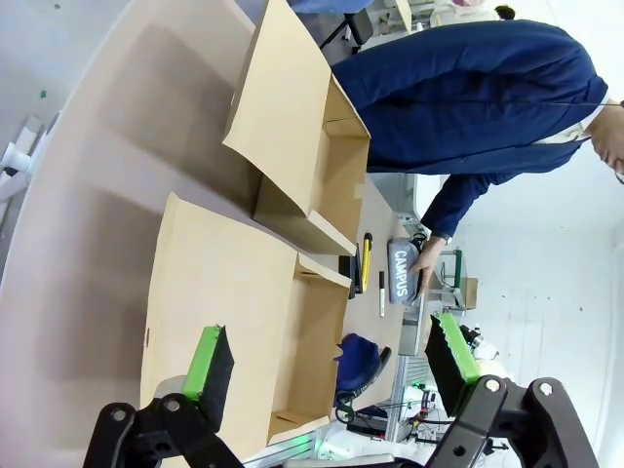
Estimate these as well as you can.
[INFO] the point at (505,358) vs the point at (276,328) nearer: The point at (276,328).
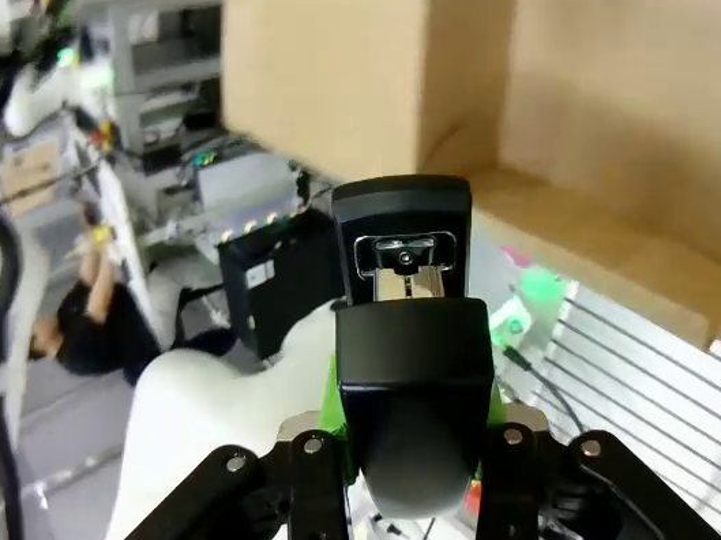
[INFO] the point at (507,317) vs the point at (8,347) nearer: The point at (8,347).
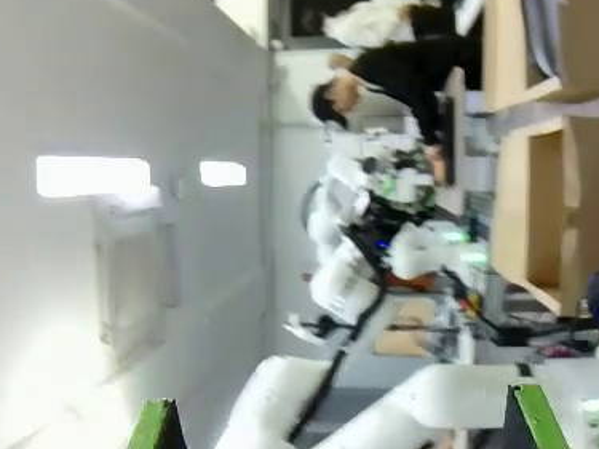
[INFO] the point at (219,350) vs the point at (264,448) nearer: The point at (264,448).
